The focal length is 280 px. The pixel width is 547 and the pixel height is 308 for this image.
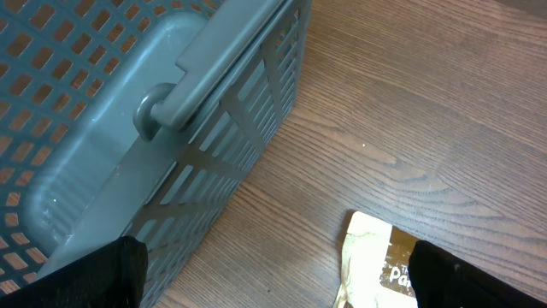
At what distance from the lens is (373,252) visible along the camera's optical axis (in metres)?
0.294

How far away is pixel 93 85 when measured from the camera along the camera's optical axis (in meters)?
0.365

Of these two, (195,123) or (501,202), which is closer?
(195,123)

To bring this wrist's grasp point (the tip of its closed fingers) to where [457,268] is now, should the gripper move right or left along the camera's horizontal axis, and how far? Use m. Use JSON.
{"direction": "right", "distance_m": 0.049}

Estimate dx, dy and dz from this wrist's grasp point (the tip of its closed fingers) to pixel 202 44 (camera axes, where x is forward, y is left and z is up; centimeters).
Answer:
(1.8, 2.8, 7.8)

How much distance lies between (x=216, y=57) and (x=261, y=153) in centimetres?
24.0

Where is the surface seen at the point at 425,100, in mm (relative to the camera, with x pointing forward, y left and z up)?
(356, -195, 70)

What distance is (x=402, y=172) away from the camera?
0.342 meters

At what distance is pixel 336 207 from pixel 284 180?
0.241 ft

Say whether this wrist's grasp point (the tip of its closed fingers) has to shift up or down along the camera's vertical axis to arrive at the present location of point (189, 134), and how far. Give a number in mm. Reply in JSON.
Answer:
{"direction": "up", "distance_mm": 42}

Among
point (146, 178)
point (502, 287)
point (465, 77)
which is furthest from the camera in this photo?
point (465, 77)

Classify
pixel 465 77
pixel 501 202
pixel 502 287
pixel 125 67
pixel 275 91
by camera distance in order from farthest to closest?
pixel 125 67 > pixel 465 77 > pixel 501 202 > pixel 275 91 > pixel 502 287

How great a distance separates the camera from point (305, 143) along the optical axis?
1.197ft

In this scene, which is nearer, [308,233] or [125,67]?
[308,233]

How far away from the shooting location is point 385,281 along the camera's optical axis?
285 mm

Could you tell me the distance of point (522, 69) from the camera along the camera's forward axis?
1.144 feet

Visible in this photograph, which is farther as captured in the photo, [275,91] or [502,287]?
[275,91]

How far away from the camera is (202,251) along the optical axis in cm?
35.4

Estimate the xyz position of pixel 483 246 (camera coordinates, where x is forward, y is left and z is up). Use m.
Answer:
(0.315, -0.240, -0.106)

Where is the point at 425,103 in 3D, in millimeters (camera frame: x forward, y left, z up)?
(356, -194, 65)

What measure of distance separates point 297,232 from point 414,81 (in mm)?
247

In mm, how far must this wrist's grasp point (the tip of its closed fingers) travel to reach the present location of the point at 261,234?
263

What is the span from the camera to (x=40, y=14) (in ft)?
0.874

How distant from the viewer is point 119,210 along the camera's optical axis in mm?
114

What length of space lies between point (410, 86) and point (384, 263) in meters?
0.224

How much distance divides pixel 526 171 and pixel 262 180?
0.315m

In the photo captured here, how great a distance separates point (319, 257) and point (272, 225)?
0.069m
